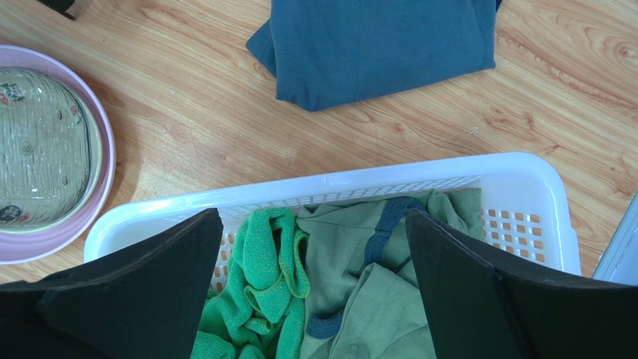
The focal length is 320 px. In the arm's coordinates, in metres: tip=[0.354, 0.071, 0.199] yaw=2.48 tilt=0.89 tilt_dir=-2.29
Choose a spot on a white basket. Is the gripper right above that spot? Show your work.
White basket: pixel (526, 212)
Spot straight below the gripper: (306, 201)
Offset right in the image ~ 0.174 m
Offset up in the image ~ -0.010 m
Image right, in the arm's axes = (cos(yaw), sin(yaw)) = (cos(2.48), sin(2.48)) = (-0.789, 0.614)
Image up, in the arm's axes = (-sin(yaw), cos(yaw)) = (-0.614, -0.789)
Move = offset right * image right + offset up * image up = 0.174 * (-0.789, 0.614) + (-0.010) * (-0.614, -0.789) = (-0.131, 0.115) m
Target = tip + move = (0.354, 0.071) + (-0.131, 0.115) = (0.223, 0.186) m
Distance to move = sqrt((-0.131)**2 + 0.115**2) = 0.174 m
Lined up (within 0.02 m)? 0.174 >= 0.02, so no
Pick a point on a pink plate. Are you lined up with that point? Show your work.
Pink plate: pixel (25, 247)
Spot straight below the gripper: (306, 201)
Offset right in the image ~ -0.266 m
Offset up in the image ~ -0.046 m
Image right, in the arm's axes = (cos(yaw), sin(yaw)) = (cos(2.48), sin(2.48)) = (-0.789, 0.614)
Image up, in the arm's axes = (-sin(yaw), cos(yaw)) = (-0.614, -0.789)
Move = offset right * image right + offset up * image up = -0.266 * (-0.789, 0.614) + (-0.046) * (-0.614, -0.789) = (0.238, -0.127) m
Target = tip + move = (0.354, 0.071) + (0.238, -0.127) = (0.592, -0.056) m
Distance to move = sqrt(0.238**2 + (-0.127)**2) = 0.270 m
Lined up (within 0.02 m)? 0.270 >= 0.02, so no
